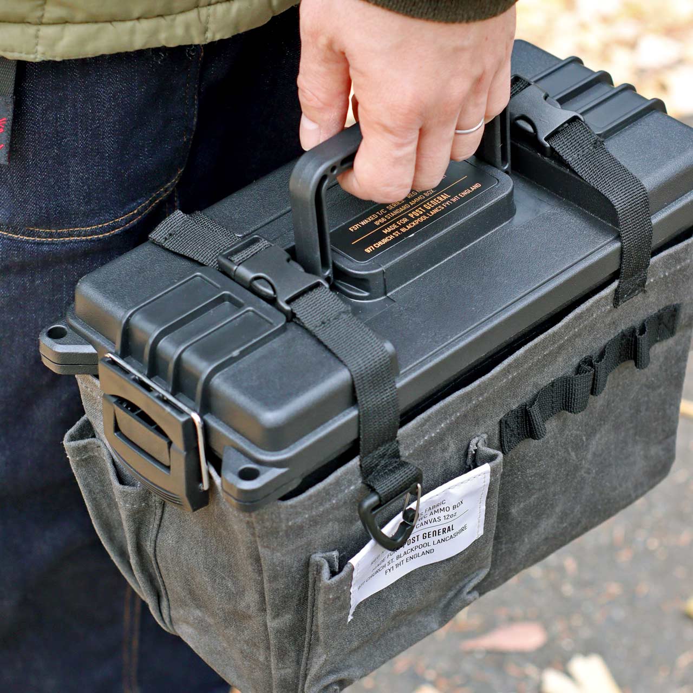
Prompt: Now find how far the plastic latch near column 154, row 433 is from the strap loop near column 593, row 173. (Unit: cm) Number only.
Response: 26.4

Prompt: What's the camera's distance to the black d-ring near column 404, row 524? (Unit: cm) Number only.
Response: 74.6

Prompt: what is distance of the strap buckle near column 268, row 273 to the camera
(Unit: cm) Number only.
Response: 72.4

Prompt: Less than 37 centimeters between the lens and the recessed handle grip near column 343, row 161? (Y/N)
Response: N

